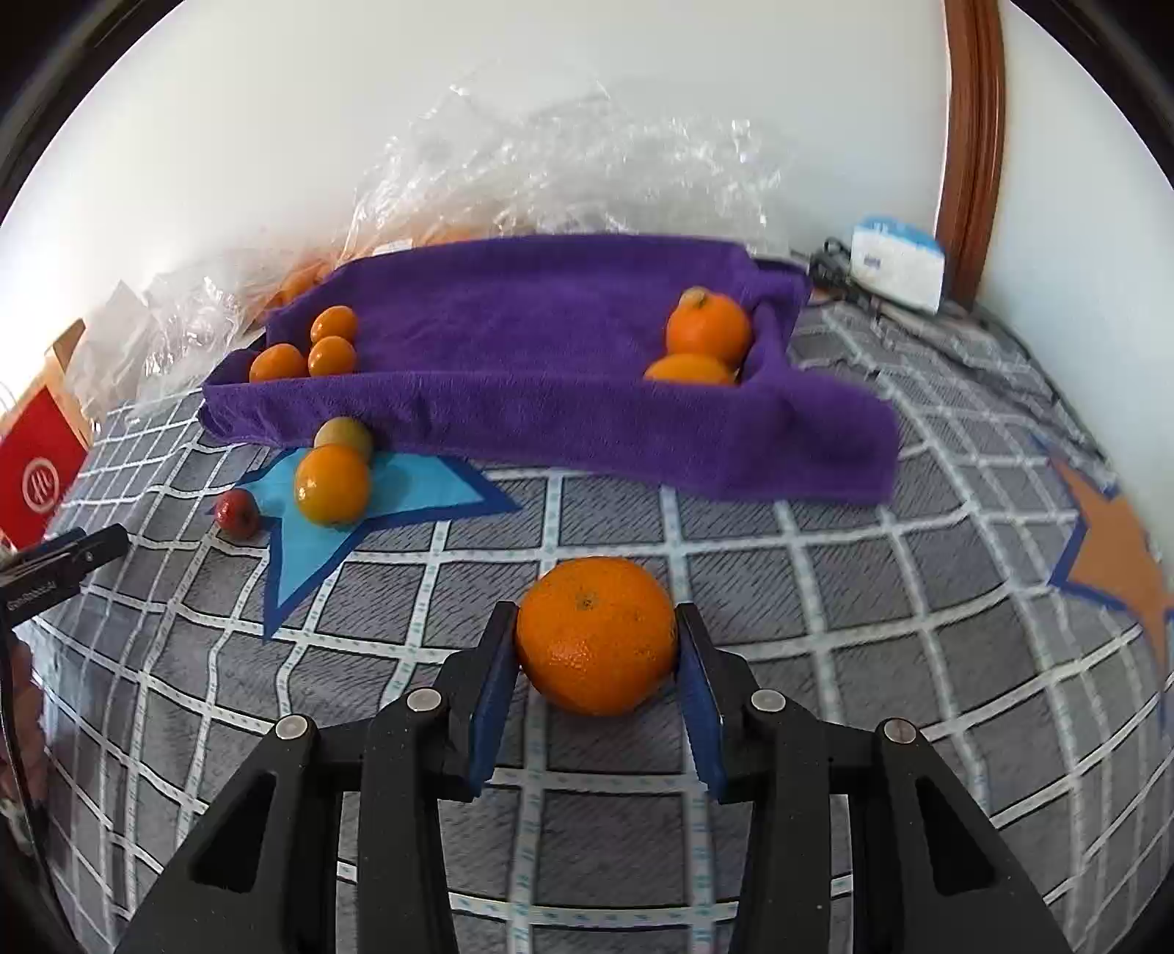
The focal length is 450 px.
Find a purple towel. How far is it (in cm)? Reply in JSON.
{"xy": [499, 349], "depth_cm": 24.3}
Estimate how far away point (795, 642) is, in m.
0.12
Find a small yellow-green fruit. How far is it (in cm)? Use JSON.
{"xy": [348, 432], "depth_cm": 17.7}
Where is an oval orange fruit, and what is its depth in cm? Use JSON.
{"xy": [687, 369], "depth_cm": 17.4}
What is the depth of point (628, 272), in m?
0.30
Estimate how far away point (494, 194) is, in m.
0.36
